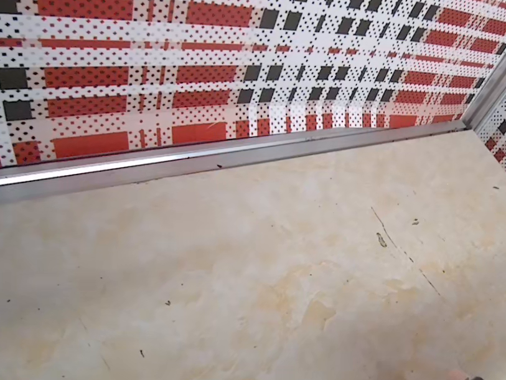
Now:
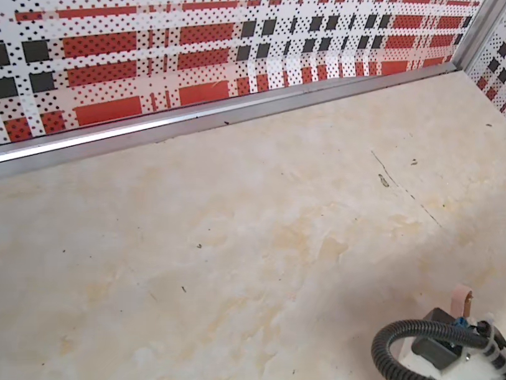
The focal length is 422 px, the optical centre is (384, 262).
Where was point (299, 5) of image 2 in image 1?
[308, 53]
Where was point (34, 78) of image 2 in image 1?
[8, 106]
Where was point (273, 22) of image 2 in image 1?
[279, 68]
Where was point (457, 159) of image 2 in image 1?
[461, 221]
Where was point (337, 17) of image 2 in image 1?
[347, 68]
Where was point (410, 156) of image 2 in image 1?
[412, 215]
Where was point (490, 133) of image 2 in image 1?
[497, 196]
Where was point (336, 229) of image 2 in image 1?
[324, 291]
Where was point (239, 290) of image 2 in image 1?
[206, 357]
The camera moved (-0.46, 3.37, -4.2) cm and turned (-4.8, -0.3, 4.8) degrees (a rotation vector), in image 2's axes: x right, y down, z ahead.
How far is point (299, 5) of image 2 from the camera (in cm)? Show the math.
Same point in image 1: (308, 53)
Lens distortion: small, but non-square pixels can throw off triangulation
Estimated depth: about 55.1 cm
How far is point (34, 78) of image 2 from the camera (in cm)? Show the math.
Same point in image 1: (8, 106)
Lens distortion: small, but non-square pixels can throw off triangulation
Estimated depth: about 40.3 cm
